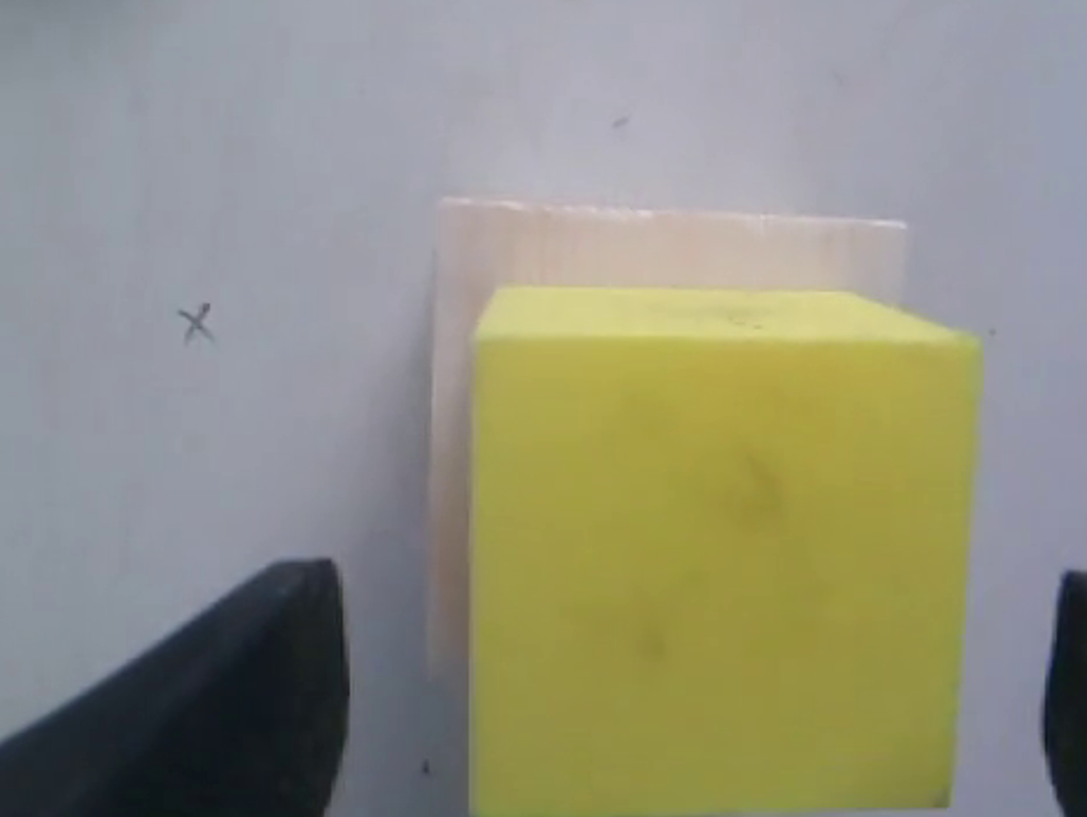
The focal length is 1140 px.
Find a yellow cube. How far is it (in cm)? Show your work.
Location: (721, 479)
Opposite edges: (473, 554), (965, 563)
Apparent size = √((965 − 473)² + (563 − 554)²) = 492 px
Actual size ≈ 5.9 cm
Depth = focal length × actual size ÷ apparent size = 1140 × 5.9 ÷ 492 = 13.7 cm
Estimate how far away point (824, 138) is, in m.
0.274
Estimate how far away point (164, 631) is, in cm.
26.7
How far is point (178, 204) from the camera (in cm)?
25.5
